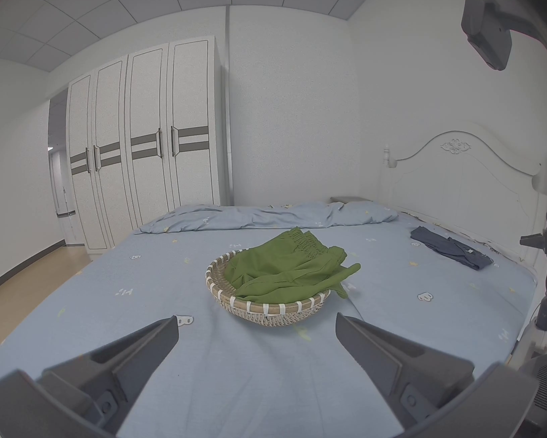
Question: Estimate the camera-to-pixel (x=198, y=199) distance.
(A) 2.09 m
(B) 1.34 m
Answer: B

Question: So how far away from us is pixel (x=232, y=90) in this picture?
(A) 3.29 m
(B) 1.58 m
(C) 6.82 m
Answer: B

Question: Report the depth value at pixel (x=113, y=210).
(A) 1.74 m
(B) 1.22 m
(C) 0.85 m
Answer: B

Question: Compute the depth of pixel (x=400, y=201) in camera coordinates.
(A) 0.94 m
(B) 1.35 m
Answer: B

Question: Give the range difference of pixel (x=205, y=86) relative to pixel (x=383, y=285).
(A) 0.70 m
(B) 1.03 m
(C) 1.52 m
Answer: A

